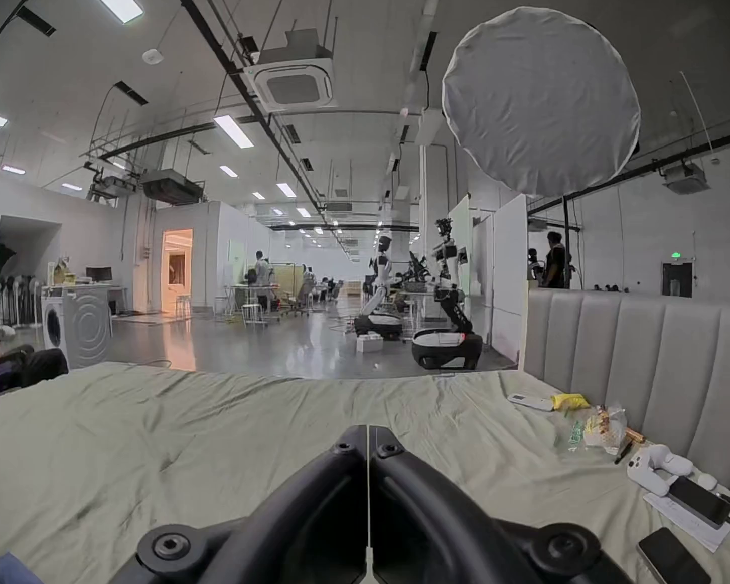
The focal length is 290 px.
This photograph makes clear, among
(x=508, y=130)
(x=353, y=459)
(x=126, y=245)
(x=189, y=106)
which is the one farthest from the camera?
(x=126, y=245)

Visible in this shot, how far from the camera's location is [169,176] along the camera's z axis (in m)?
5.28

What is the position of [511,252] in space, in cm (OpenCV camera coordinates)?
(157.9, -44.7, 280.7)

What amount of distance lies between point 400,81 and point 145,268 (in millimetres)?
7515

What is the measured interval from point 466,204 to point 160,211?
7.62 m

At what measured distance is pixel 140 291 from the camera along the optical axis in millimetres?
5925

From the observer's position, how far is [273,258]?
7.26 metres

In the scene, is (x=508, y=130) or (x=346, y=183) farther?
(x=346, y=183)

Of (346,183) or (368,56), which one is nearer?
(368,56)

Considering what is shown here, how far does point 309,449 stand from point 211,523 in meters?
0.28

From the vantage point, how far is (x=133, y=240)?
18.516 ft

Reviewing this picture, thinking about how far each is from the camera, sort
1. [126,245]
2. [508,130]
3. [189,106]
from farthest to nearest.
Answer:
[126,245] > [189,106] > [508,130]

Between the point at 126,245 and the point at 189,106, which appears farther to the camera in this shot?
the point at 126,245

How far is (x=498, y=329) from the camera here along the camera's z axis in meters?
3.15

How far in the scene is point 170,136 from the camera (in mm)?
4097

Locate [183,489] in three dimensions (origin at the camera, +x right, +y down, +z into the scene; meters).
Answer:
(-0.325, 0.342, 0.354)

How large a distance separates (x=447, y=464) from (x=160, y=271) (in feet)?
26.73

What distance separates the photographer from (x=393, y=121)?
598.4 cm

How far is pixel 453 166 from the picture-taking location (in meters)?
5.98

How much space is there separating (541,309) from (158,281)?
26.829 ft

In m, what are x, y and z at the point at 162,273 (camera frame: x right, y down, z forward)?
(-5.362, -0.568, 6.350)

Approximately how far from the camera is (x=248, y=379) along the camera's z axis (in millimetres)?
983

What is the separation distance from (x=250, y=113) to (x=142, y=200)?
13.896 feet
